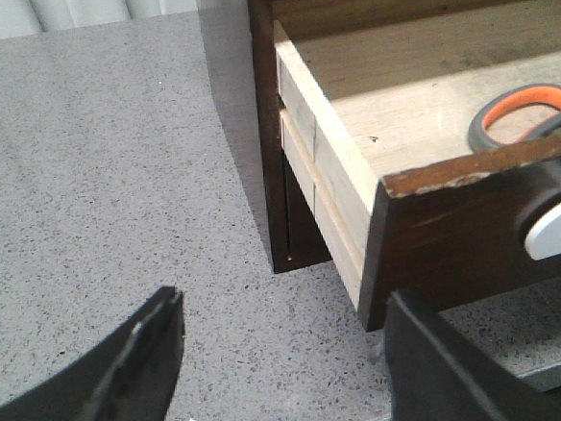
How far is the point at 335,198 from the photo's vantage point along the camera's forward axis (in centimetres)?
18.9

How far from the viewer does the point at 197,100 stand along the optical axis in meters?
0.535

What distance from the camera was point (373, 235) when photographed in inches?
5.98

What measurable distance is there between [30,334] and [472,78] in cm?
34.2

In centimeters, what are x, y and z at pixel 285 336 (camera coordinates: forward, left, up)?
(32.0, -0.4, -8.4)

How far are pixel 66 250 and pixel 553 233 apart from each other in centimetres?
34.5

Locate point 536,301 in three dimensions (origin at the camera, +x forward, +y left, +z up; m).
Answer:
(0.327, -0.174, -0.062)

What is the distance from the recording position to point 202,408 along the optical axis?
0.954 feet

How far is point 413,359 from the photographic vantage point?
0.314ft

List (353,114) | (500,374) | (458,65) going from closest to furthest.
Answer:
(500,374)
(353,114)
(458,65)

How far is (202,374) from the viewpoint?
1.002 ft

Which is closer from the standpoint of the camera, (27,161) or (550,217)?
(550,217)

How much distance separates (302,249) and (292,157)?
10.7 cm

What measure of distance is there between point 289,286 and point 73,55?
1.549ft

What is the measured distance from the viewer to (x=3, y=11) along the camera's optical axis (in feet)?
2.114

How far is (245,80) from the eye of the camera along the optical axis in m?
0.267

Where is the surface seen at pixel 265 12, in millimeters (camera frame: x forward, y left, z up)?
(216, 7, 91)

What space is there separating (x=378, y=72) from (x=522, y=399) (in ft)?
0.882

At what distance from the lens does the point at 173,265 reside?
14.47 inches

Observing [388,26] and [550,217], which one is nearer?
[550,217]

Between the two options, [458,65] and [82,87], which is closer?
[458,65]

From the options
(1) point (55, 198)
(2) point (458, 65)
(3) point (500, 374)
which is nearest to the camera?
(3) point (500, 374)

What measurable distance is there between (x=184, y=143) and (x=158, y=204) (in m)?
0.088
